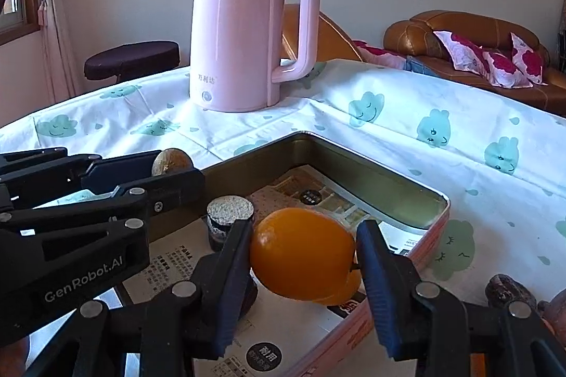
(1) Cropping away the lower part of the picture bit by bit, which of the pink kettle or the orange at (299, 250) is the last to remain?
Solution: the pink kettle
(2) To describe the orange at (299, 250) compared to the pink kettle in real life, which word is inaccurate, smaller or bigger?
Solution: bigger
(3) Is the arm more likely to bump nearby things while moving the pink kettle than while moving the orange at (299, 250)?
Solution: yes
